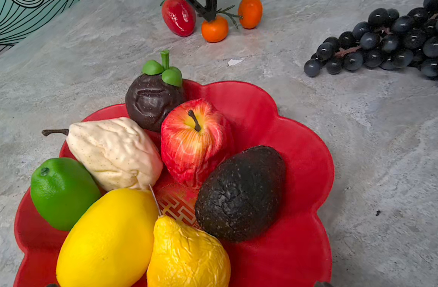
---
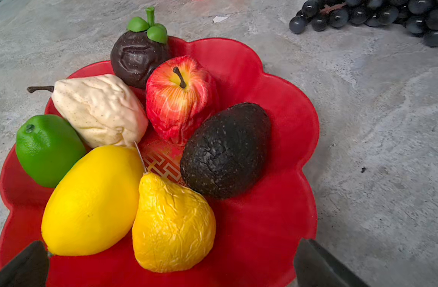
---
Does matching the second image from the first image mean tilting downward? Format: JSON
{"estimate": "yes"}
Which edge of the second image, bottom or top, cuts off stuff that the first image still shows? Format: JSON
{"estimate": "top"}
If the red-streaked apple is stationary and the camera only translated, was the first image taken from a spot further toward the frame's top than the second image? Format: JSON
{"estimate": "yes"}
